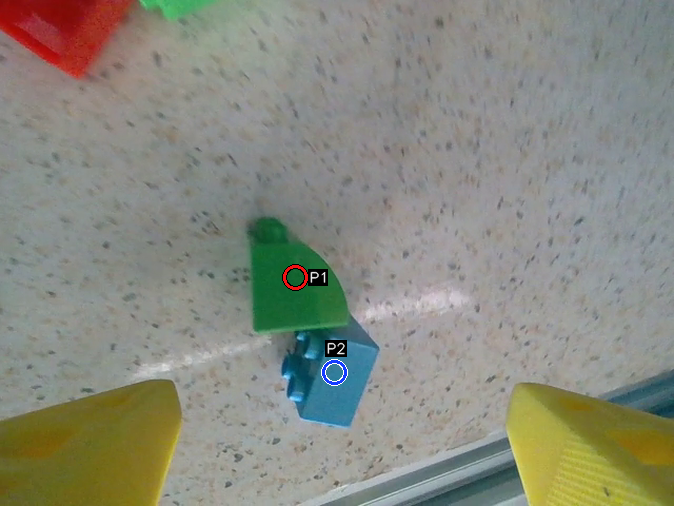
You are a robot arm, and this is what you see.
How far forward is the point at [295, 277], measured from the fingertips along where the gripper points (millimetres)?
approximately 42 millimeters
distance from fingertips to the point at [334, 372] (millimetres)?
approximately 46 millimeters
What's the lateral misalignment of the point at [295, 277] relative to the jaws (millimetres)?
15 millimeters to the left
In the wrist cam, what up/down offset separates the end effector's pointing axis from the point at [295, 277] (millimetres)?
8 millimeters up
